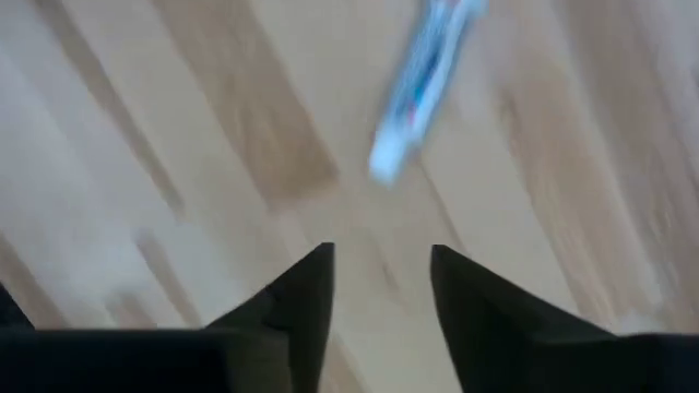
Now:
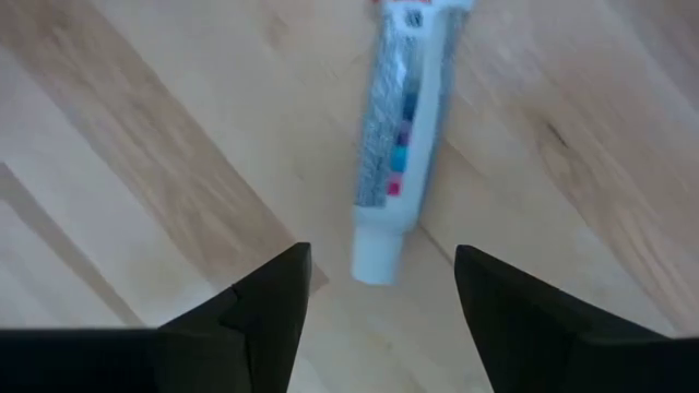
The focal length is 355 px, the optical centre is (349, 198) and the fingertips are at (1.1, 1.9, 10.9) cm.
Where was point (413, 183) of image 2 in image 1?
[423, 113]
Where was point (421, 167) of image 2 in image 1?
[431, 102]
